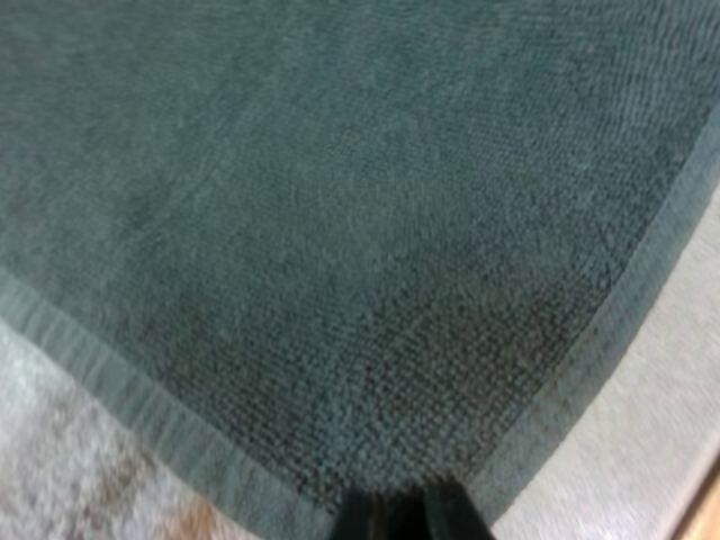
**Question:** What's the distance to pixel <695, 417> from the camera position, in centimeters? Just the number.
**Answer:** 25.8

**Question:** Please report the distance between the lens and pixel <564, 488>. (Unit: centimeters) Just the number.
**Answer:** 25.1

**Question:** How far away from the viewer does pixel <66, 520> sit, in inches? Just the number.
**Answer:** 9.2

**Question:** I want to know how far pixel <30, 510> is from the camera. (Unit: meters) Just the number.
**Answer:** 0.232

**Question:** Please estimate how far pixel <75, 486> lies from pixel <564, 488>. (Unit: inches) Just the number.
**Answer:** 6.7

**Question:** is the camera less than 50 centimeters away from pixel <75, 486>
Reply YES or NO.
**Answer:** YES

